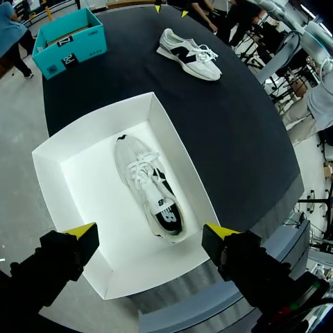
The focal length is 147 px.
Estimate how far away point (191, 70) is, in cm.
43.5
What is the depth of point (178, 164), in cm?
34.6
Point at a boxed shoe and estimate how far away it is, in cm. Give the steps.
Position in the image: (149, 187)
Edges: (133, 195), (167, 181)
Apparent span = √((167 - 133)² + (195 - 181)²) = 37 px
Actual span ≈ 8.5 cm
Distance = focal length × actual span / apparent span = 147 × 8.5 / 37 = 33.8 cm
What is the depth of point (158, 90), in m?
0.445
